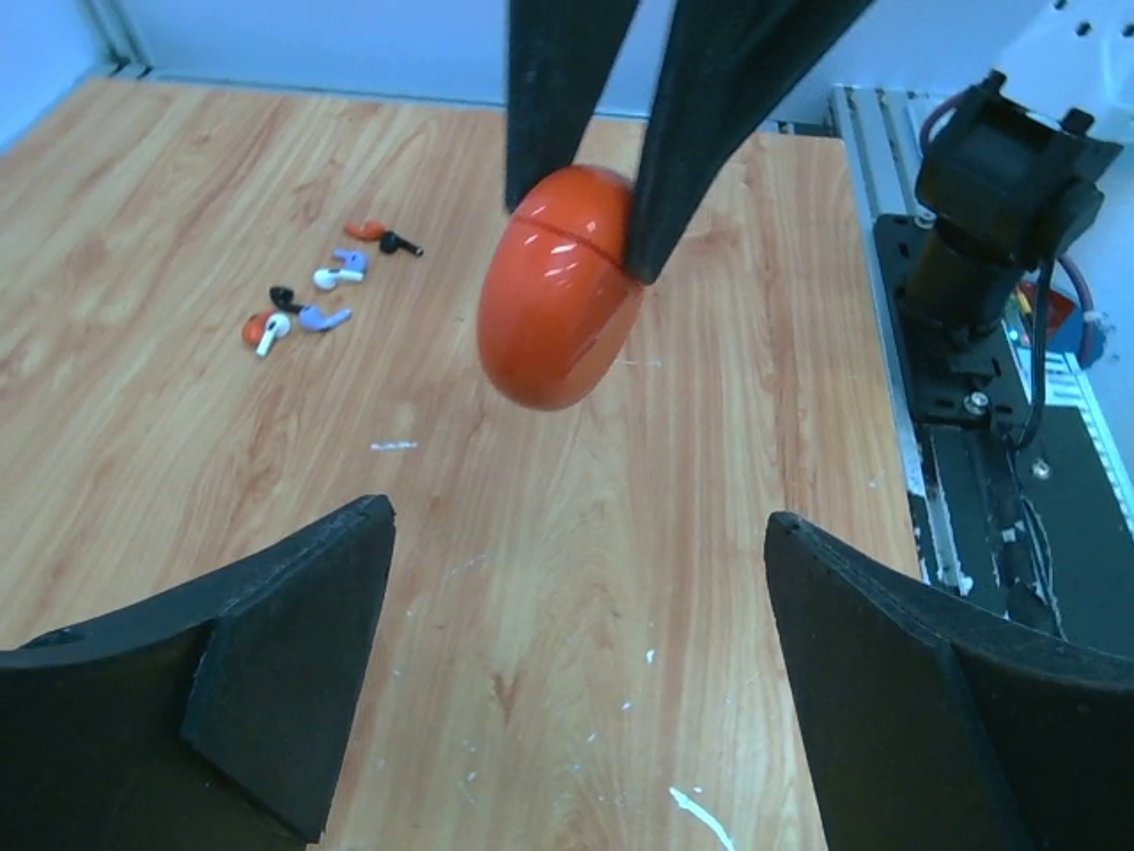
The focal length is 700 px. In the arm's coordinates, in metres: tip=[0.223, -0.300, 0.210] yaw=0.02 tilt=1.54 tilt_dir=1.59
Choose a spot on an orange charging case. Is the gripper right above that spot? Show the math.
Orange charging case: at (560, 305)
Where the gripper would land: (588, 749)
Offset right in the picture ≈ -0.001 m
Offset up in the picture ≈ 0.014 m
Picture right, in the arm's axes = (cos(yaw), sin(yaw)) = (cos(0.02), sin(0.02)) = (1.000, 0.020)
Picture up, in the arm's axes = (-sin(yaw), cos(yaw)) = (-0.020, 1.000)
Move = offset right × picture right + offset up × picture up = -0.001 × (1.000, 0.020) + 0.014 × (-0.020, 1.000) = (-0.001, 0.014) m
Goal = tip + move = (0.223, -0.300) + (-0.001, 0.014) = (0.222, -0.286) m
Distance to move = √((-0.001)² + 0.014²) = 0.014 m
Lined up (within 0.02 m)? 0.014 < 0.02, so yes
